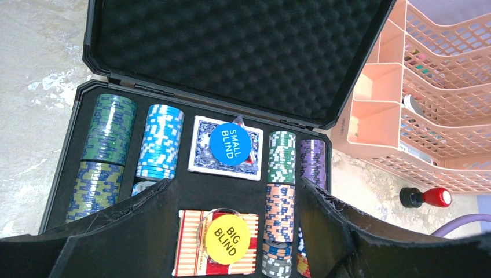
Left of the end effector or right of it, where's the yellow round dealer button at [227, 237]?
The yellow round dealer button at [227, 237] is positioned to the gripper's left.

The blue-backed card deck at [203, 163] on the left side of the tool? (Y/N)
Y

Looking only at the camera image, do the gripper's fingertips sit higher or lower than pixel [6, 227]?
The gripper's fingertips are higher in the camera image.

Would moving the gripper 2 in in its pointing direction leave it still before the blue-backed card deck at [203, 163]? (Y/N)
Y

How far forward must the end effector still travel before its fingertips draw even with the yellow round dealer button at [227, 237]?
Looking down the gripper's axis, the fingertips are behind the yellow round dealer button at [227, 237] by 20 mm.

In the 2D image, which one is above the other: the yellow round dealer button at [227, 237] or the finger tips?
In the 2D image, the finger tips are above the yellow round dealer button at [227, 237].

